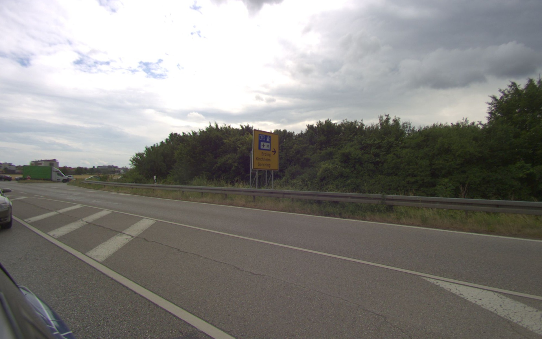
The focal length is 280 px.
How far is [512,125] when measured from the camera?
54.5 feet

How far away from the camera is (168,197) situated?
54.4ft

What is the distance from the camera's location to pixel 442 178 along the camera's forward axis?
16207mm

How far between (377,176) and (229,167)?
41.7ft

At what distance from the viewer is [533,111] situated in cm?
1864

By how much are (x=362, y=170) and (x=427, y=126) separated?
24.4 ft

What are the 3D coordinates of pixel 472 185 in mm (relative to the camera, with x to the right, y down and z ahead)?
(11271, 898, 15394)

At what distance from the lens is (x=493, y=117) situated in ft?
61.2

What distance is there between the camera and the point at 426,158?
17.5m

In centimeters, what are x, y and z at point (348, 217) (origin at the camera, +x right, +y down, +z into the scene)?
(259, 152, 895)

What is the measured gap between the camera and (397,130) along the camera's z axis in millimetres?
21475

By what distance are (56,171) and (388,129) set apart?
62.7m

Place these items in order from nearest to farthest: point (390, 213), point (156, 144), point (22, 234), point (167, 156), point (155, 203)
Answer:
point (22, 234) → point (390, 213) → point (155, 203) → point (167, 156) → point (156, 144)

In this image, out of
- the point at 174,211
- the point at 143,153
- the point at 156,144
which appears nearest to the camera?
the point at 174,211

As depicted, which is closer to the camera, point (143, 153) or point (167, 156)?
point (143, 153)

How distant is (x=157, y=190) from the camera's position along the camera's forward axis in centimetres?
1898

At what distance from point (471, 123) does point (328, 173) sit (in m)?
11.3

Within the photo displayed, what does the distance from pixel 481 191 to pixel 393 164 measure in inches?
184

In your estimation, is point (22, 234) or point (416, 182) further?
point (416, 182)

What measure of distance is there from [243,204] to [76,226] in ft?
20.3

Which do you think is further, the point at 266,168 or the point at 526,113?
the point at 526,113

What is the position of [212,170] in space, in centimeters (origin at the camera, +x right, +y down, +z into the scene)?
(-516, 20, 2656)

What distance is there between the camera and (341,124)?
977 inches
